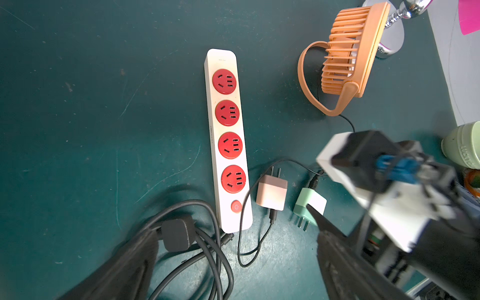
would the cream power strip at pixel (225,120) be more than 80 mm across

no

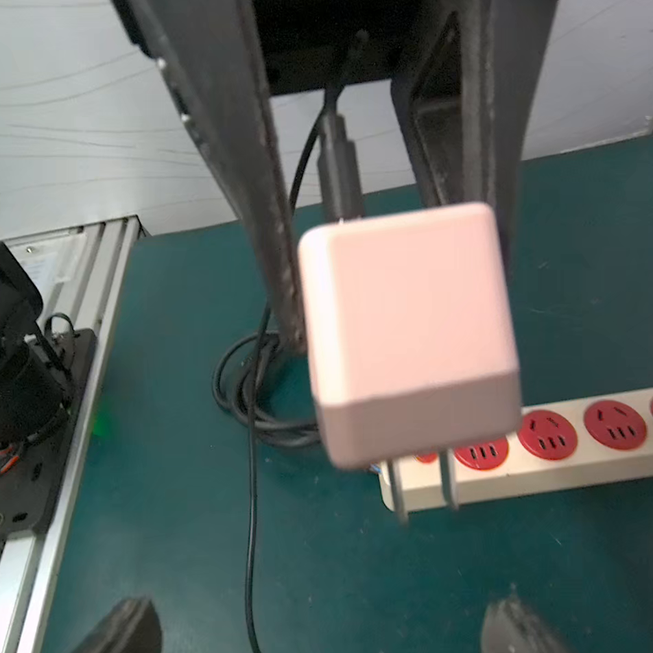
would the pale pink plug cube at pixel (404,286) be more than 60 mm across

no

